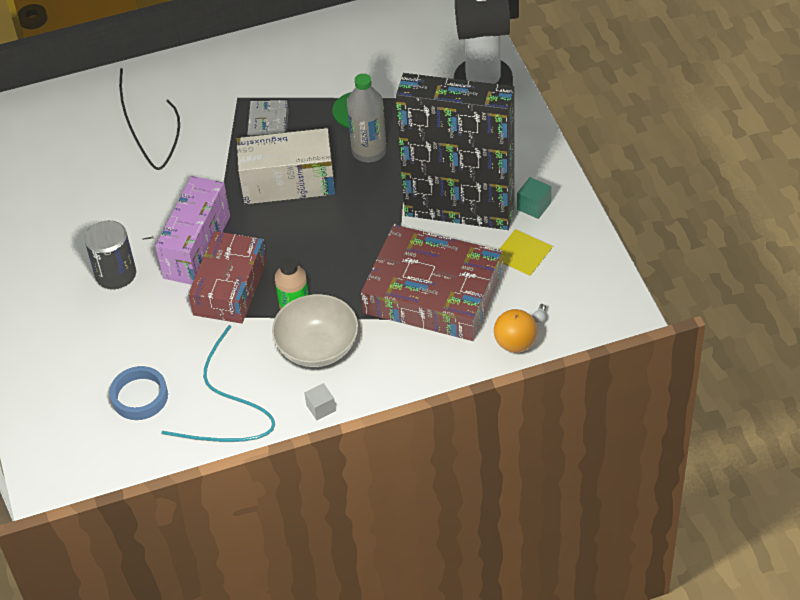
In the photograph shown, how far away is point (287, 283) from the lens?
301.2cm

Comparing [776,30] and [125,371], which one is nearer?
[125,371]

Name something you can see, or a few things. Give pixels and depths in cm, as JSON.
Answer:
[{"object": "box", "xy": [285, 166], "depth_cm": 318.0}]

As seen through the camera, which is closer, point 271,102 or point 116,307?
point 116,307

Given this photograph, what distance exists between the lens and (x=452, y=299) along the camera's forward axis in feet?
9.856

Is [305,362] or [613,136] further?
[613,136]

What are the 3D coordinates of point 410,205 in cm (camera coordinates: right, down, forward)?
(1.9, -17.0, 318.3)

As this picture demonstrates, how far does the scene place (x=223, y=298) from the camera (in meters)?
3.030

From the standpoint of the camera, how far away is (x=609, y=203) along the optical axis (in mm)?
4208

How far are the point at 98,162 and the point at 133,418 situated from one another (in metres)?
0.609

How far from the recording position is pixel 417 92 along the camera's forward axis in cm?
297.2

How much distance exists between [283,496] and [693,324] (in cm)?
71.9

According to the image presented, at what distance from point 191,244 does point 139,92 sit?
508 mm

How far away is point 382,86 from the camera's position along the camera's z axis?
3424 mm

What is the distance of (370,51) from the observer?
11.442 ft

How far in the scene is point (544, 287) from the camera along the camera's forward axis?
308.9 centimetres

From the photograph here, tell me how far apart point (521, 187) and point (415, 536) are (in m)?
0.651

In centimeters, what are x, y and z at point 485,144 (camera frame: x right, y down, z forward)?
(14.6, -26.5, 301.6)
